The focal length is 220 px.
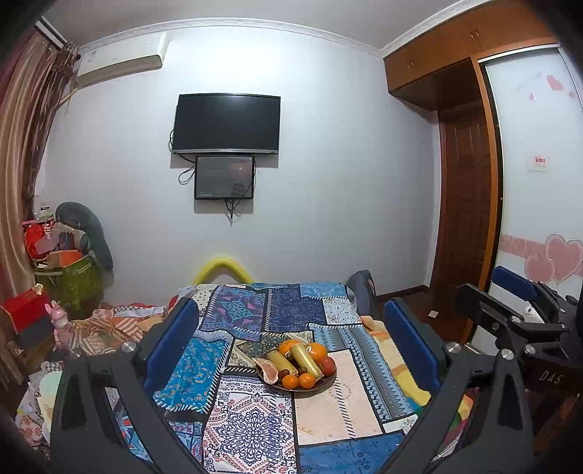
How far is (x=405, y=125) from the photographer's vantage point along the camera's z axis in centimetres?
179.5

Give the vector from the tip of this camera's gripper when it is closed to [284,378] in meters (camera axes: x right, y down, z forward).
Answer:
(-0.016, 0.265, 0.273)

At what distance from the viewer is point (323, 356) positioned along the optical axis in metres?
0.476

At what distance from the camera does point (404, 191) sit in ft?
6.222

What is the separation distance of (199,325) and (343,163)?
152.2cm

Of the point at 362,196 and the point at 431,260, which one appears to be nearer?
the point at 362,196

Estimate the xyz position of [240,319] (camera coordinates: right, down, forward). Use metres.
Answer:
(-0.169, 0.275, 0.687)

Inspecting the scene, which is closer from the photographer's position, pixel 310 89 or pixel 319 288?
pixel 319 288

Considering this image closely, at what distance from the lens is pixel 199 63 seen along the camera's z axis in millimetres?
1215

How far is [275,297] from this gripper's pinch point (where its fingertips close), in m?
0.748

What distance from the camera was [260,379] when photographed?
0.441m

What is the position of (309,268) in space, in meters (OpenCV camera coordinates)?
(0.137, 0.258, 1.737)

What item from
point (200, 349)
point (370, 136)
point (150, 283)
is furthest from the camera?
point (370, 136)

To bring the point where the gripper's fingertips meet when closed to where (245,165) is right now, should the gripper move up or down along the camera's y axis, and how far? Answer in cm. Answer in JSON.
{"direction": "up", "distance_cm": 49.3}

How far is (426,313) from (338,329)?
162.4 centimetres

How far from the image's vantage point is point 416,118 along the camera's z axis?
5.990 ft

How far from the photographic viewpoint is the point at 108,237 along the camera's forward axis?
124.0cm

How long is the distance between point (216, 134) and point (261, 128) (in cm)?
30.7

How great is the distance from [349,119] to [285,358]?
1.755 meters

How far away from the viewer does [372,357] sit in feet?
1.702

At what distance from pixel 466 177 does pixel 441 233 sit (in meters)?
0.657

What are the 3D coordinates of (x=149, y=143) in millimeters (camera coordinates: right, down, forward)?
(-996, -640, 1244)

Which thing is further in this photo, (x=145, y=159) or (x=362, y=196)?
(x=362, y=196)

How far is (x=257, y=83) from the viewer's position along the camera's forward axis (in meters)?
1.375

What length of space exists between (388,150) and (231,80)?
1.430 meters

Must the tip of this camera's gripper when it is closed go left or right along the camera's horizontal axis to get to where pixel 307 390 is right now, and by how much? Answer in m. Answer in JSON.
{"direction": "right", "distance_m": 0.033}

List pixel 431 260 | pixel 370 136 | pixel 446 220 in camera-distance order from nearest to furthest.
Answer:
1. pixel 370 136
2. pixel 446 220
3. pixel 431 260
